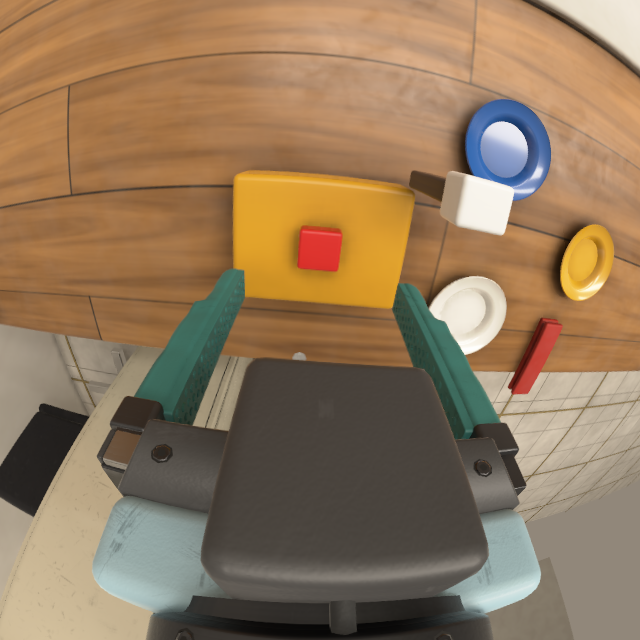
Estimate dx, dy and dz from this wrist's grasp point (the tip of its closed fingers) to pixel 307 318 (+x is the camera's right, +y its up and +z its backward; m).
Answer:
(-0.015, -0.014, -0.205)

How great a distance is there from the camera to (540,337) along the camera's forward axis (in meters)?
0.37

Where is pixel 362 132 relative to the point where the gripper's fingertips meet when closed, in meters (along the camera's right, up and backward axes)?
(0.041, 0.164, -0.098)

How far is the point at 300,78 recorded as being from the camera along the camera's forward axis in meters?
0.24

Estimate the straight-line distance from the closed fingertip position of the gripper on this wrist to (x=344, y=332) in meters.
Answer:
0.22

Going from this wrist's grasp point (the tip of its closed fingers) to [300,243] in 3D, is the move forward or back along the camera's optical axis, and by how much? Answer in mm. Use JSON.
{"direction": "forward", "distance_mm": 90}

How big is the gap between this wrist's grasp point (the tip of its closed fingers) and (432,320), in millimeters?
63

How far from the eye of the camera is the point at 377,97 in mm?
247

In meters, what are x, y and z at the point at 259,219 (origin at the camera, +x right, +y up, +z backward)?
(-0.053, 0.088, -0.264)

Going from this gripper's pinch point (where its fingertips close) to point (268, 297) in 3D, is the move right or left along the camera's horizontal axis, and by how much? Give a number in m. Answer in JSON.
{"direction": "left", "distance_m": 0.050}

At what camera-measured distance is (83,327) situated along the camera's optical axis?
0.38m

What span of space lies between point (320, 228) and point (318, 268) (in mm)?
34

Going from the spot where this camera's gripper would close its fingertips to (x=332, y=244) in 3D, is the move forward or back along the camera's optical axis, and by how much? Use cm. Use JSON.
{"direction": "forward", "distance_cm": 9.0}

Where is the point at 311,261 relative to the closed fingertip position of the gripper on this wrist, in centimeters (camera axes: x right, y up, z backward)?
(-0.8, 3.3, -9.8)

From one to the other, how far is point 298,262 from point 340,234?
4.3 centimetres

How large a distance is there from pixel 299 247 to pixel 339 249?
0.110 ft

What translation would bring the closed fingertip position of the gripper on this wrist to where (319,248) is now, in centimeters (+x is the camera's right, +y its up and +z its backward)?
(-0.1, 4.3, -9.2)

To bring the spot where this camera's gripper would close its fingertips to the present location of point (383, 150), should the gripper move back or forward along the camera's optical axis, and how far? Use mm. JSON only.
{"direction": "forward", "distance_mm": 107}

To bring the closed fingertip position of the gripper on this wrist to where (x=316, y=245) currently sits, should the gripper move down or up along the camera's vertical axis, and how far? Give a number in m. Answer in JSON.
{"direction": "up", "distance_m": 0.046}

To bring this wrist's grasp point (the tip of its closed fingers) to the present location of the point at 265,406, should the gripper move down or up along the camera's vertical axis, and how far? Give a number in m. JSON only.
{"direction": "down", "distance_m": 0.028}
